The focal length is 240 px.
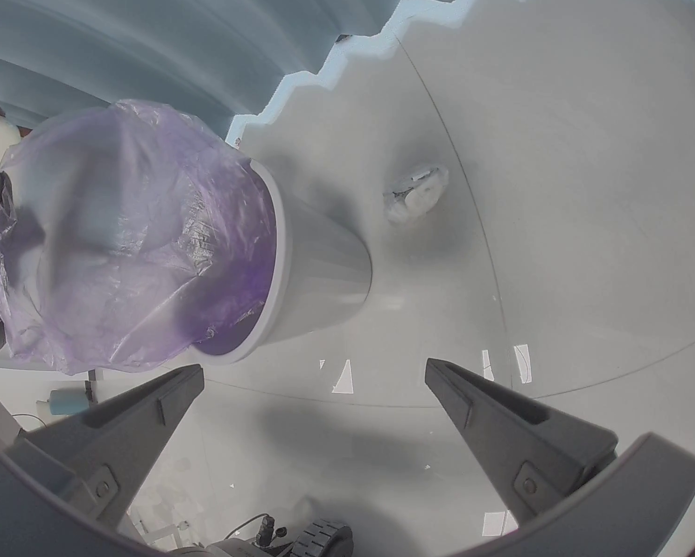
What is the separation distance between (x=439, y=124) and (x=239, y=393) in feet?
2.282

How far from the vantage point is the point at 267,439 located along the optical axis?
48.2 cm

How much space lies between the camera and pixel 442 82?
12.50 inches

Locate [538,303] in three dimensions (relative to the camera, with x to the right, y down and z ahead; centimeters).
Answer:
(23.5, 3.5, 26.1)

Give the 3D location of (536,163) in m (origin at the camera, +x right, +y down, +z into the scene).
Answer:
(0.255, -0.143, 0.258)

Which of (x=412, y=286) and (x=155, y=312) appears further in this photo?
(x=412, y=286)

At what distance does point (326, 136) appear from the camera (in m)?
0.439

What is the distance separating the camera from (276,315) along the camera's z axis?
0.636 feet

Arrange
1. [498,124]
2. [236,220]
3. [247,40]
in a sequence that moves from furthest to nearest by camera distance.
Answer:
[247,40] > [498,124] > [236,220]

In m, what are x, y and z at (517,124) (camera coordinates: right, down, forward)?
(0.247, -0.205, 0.266)

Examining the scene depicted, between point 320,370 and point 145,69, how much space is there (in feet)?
2.632

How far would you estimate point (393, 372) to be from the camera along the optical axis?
0.355 meters

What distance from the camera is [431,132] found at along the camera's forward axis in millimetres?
331

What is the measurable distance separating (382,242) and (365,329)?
0.138 m

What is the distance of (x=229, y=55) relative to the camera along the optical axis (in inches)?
15.44

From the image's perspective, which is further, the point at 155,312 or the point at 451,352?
the point at 451,352

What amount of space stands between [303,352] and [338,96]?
52.6cm

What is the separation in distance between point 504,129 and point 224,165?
1.198 feet

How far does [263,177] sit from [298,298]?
4.47 inches

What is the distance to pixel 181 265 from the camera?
0.197m

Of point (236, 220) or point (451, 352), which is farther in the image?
point (451, 352)

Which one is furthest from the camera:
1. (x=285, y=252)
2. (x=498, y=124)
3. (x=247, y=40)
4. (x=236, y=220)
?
(x=247, y=40)

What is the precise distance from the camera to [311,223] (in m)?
0.236
